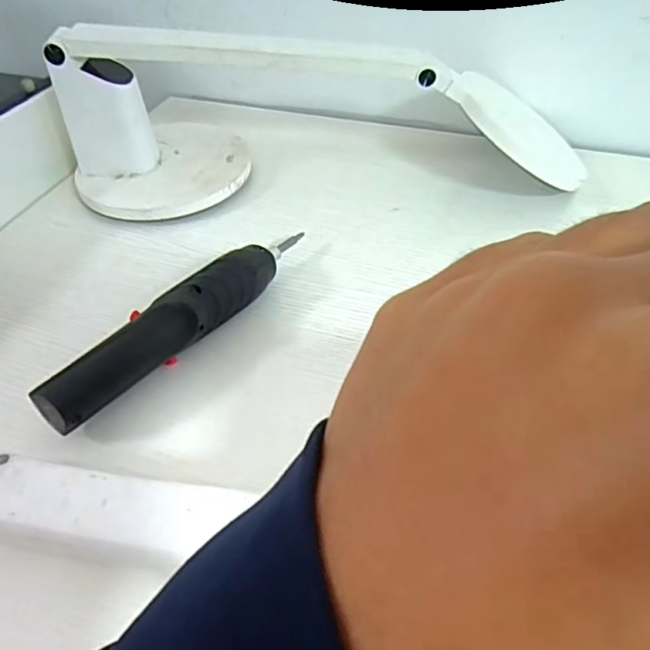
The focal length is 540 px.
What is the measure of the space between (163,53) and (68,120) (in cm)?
11.5

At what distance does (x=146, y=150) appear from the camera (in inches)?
21.12

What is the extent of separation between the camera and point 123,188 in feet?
1.752

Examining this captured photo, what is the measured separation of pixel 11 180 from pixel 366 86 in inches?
15.46

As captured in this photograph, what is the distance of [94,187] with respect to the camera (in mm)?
536

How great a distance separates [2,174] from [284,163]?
265 mm

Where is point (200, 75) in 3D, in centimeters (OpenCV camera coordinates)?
(-15.8, -31.6, 68.9)

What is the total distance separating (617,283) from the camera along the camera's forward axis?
0.082 m

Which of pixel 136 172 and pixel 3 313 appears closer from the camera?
pixel 3 313

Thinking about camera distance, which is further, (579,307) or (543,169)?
(543,169)

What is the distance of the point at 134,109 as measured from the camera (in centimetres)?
50.8

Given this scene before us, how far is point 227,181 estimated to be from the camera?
20.84 inches

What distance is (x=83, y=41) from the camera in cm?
47.2

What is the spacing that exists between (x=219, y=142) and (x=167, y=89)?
0.194 metres

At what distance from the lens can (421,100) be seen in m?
0.639

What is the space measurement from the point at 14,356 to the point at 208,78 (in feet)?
1.473

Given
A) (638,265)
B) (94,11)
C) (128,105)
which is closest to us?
(638,265)

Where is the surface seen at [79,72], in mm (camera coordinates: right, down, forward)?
(-214, -220, 475)

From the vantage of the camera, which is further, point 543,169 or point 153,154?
point 153,154

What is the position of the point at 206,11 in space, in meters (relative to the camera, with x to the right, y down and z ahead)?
(-0.138, -0.365, 0.636)

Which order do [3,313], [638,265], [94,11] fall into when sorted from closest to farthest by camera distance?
[638,265] → [3,313] → [94,11]

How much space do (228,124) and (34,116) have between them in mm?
197

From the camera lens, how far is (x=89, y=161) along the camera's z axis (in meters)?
0.532
